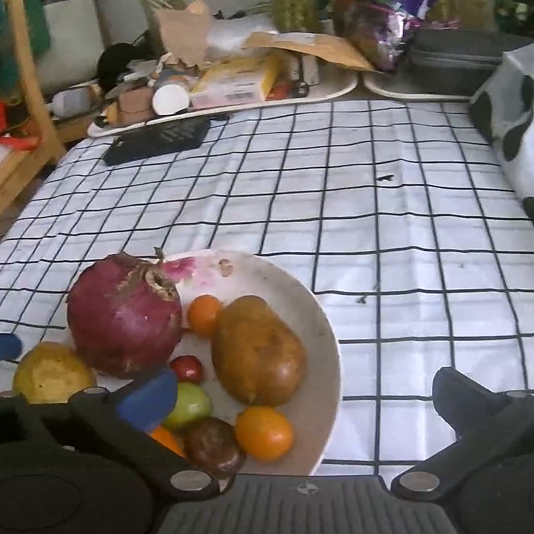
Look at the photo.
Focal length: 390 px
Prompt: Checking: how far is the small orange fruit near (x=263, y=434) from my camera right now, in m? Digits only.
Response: 0.183

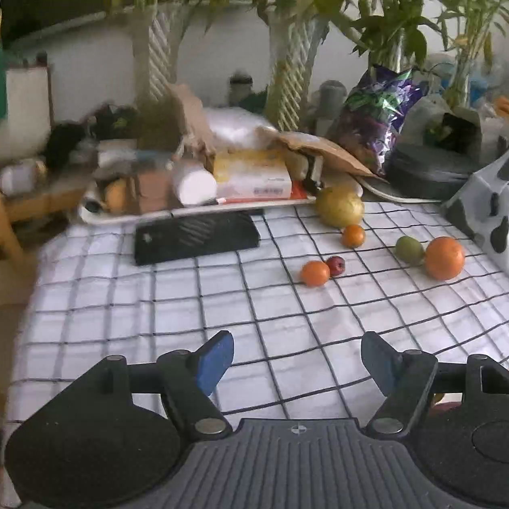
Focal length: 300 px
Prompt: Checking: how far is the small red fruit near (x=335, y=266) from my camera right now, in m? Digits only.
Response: 0.315

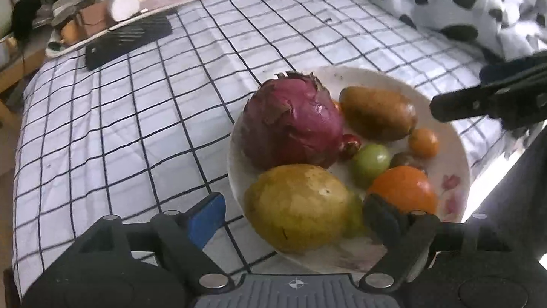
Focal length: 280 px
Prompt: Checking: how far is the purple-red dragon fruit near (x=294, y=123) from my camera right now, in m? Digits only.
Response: 0.175

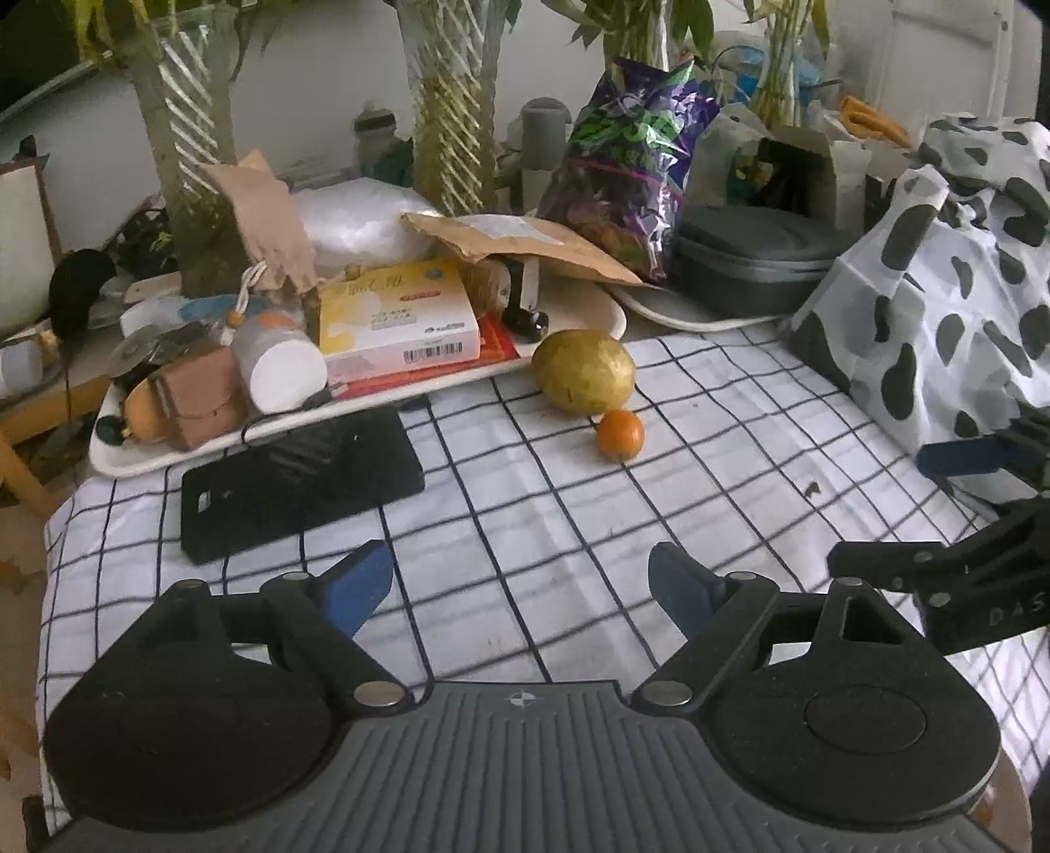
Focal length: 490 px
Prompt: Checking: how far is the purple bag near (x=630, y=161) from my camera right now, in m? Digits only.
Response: 0.355

